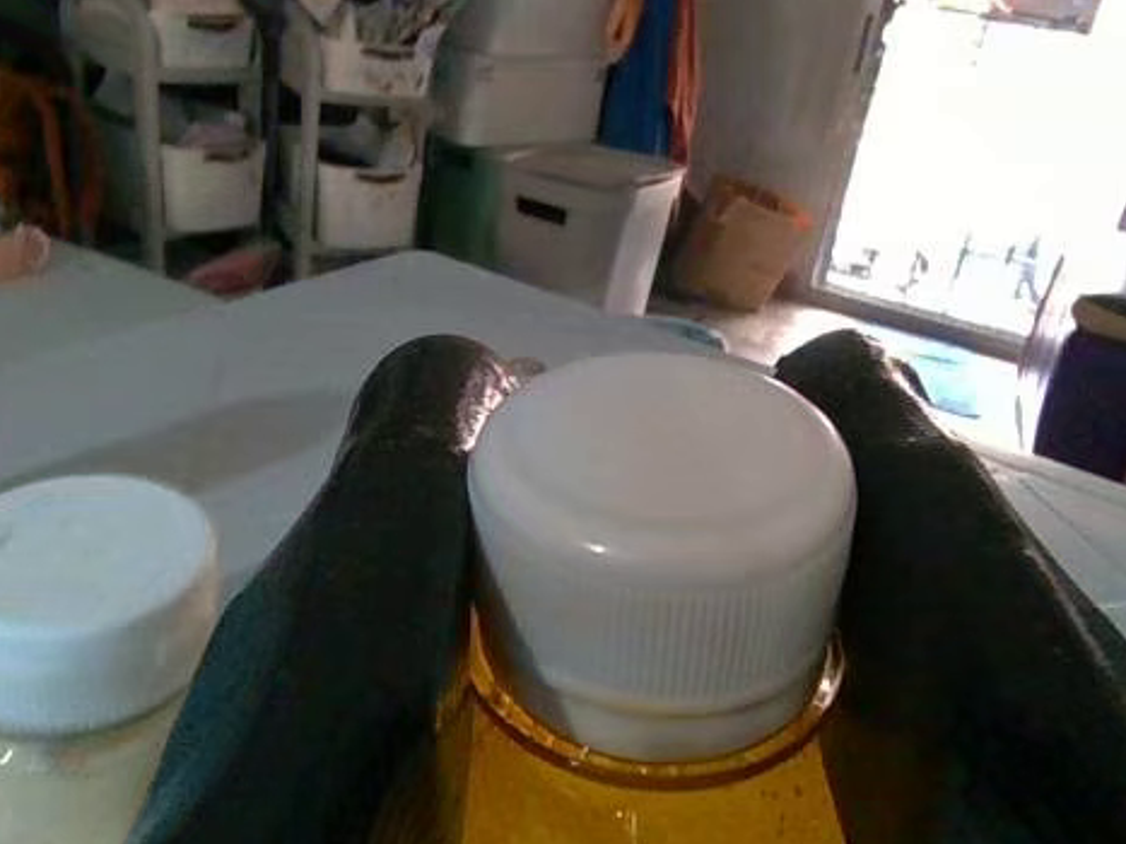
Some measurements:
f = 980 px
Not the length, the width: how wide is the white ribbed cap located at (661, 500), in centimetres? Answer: 2.4 cm
